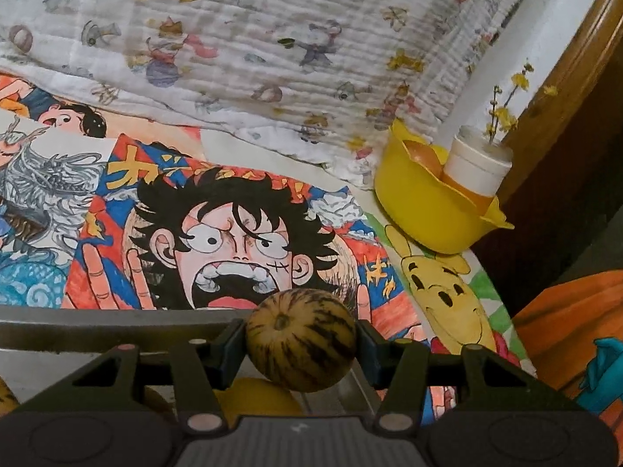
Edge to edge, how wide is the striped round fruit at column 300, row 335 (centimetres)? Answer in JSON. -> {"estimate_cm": 4.6}
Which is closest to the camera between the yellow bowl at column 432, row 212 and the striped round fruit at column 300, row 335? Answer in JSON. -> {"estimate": "striped round fruit"}
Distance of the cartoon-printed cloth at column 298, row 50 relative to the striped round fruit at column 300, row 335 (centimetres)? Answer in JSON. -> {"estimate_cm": 32.3}
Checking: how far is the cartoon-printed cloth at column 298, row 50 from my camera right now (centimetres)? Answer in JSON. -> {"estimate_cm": 31.9}
